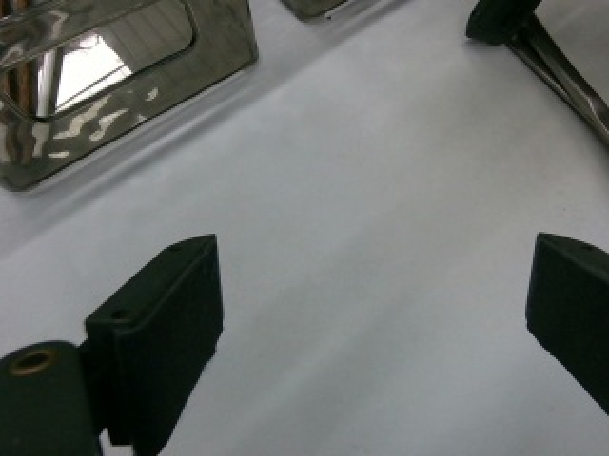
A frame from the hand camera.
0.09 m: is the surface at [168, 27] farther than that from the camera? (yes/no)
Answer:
Yes
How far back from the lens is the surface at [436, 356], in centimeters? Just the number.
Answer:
17.2
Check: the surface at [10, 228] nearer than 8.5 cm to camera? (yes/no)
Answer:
No
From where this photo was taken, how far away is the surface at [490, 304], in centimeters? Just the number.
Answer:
17.9
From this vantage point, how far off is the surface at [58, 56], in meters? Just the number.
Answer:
0.173
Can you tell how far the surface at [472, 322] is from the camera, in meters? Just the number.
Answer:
0.176
